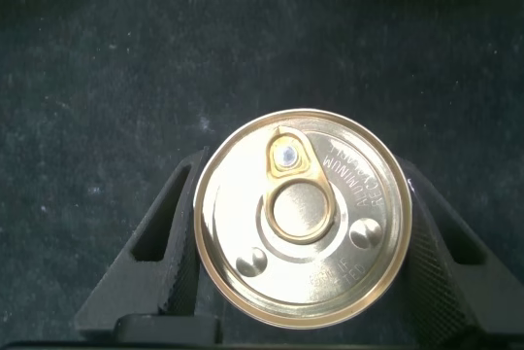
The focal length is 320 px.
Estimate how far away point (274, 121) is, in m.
0.097
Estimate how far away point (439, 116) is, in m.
0.127
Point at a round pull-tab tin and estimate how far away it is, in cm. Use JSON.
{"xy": [303, 200], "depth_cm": 9.5}
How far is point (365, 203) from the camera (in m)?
0.095
